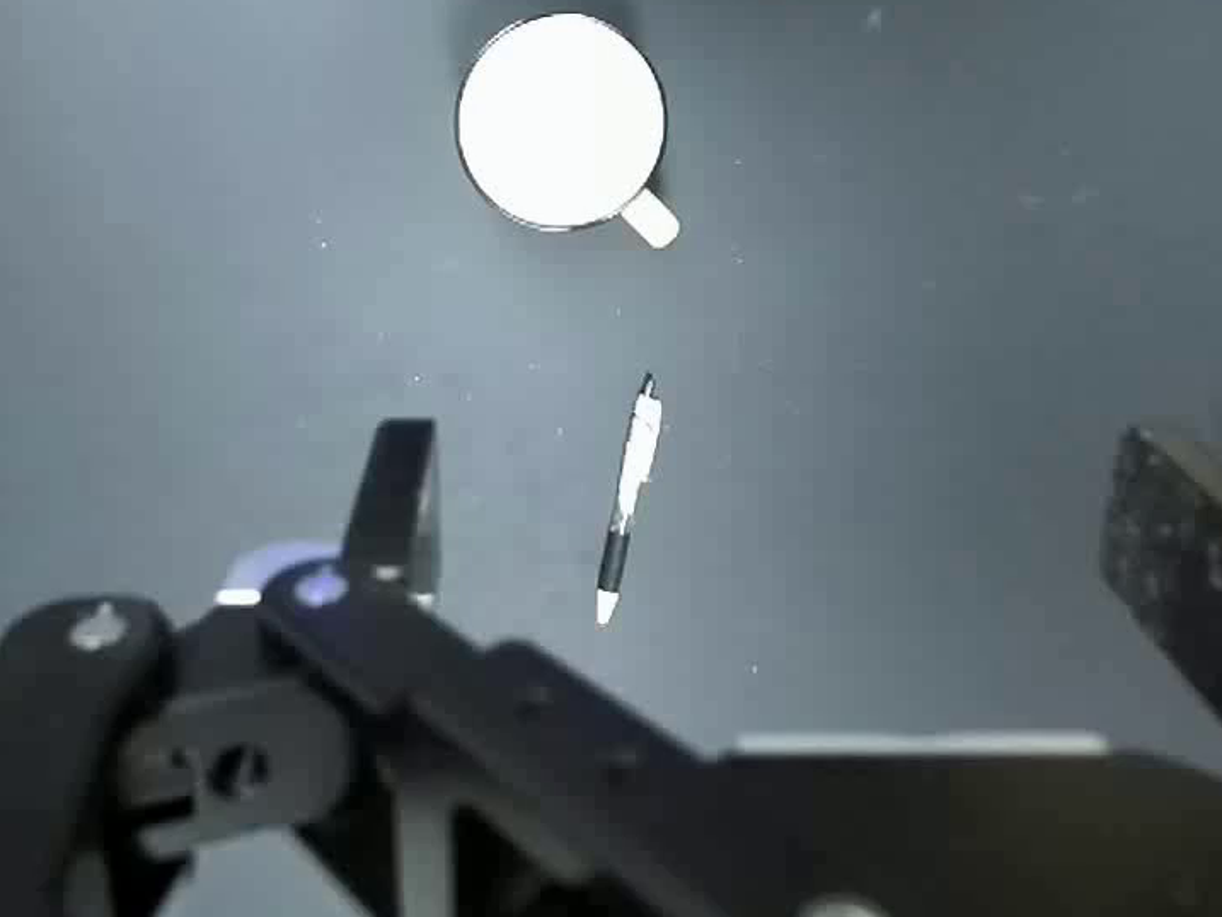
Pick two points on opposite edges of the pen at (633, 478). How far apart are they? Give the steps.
Actual span ≈ 14.0 cm
Endpoints: (602, 624), (654, 382)
Span in the image = √((654 - 602)² + (624 - 382)²) = 248 px
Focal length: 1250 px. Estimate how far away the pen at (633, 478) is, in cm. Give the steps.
Depth = focal length · actual span / span in the image = 1250 · 14.0 / 248 = 70.6 cm
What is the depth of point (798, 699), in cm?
71.7
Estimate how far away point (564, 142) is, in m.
0.594
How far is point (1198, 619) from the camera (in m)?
0.139
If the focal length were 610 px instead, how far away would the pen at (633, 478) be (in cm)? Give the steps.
Depth = focal length · actual span / span in the image = 610 · 14.0 / 248 = 34.4 cm
